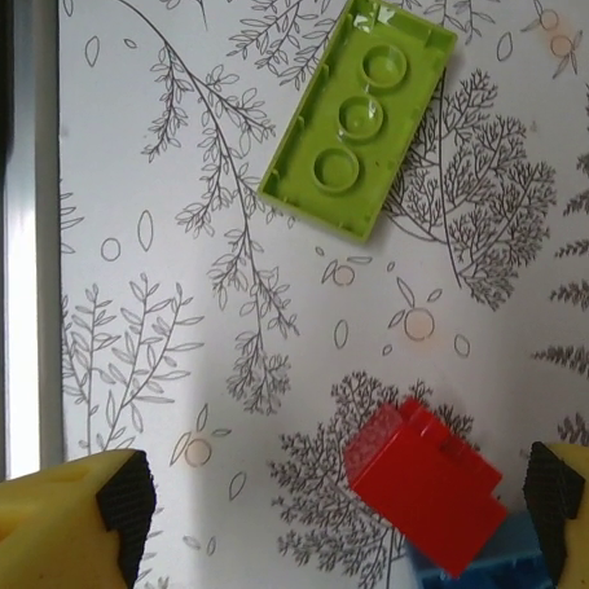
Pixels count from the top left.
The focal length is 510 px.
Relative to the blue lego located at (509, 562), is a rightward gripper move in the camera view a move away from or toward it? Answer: toward
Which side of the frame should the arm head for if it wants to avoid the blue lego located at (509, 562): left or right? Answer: left
